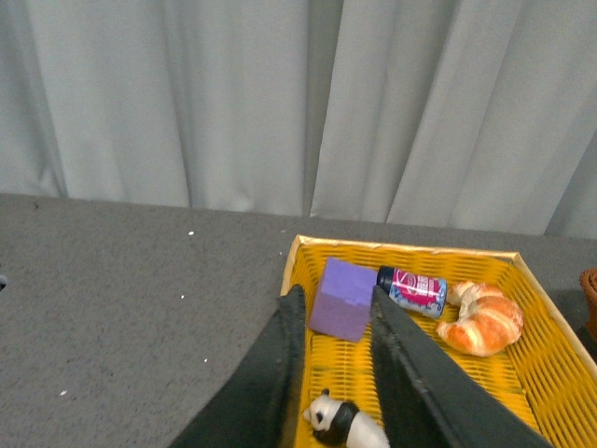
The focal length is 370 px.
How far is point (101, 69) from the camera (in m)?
0.49
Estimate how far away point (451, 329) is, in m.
0.40
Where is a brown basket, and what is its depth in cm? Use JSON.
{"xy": [590, 275], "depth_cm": 44.1}
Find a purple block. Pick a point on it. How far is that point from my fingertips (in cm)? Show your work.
Where the fingertips would meet: at (335, 297), depth ~ 10.2 cm
Purple block: at (345, 289), depth ~ 38.4 cm
Forward = object depth - fingertip depth = 38.4 - 10.2 = 28.2 cm
Right of the fingertips ~ 3.9 cm
Down from the fingertips ~ 4.4 cm
Distance = sqrt(forward**2 + right**2 + down**2) = sqrt(28.2**2 + 3.9**2 + 4.4**2) = 28.8 cm
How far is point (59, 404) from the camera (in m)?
0.34
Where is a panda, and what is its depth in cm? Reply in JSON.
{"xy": [339, 424], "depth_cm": 30.1}
